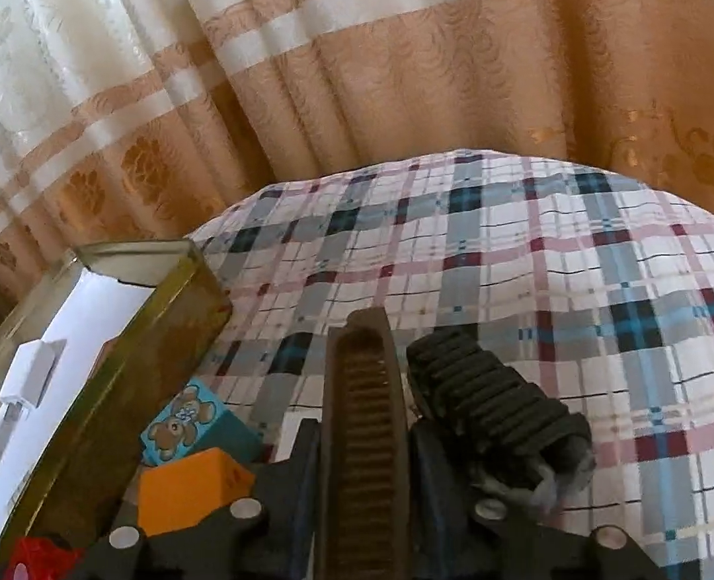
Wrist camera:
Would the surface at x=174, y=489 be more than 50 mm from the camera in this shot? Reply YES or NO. YES
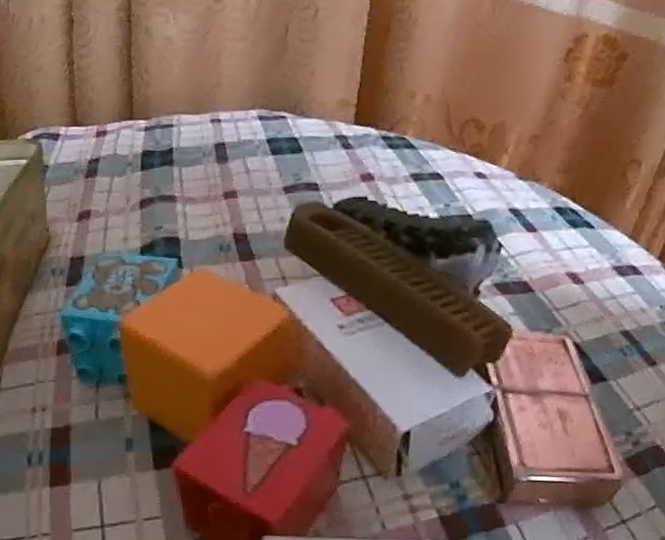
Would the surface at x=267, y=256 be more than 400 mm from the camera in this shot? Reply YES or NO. NO
